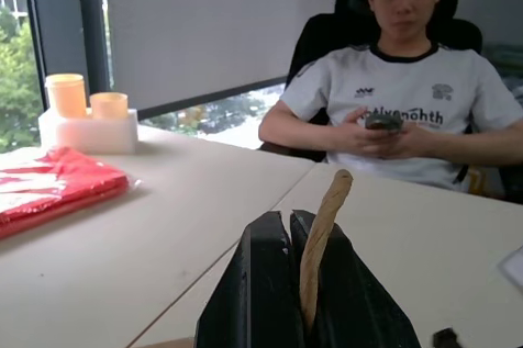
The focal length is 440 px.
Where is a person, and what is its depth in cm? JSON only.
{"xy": [408, 99], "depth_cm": 97.1}
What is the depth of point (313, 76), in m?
1.04
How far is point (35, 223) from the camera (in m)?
0.52
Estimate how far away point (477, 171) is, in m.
1.05
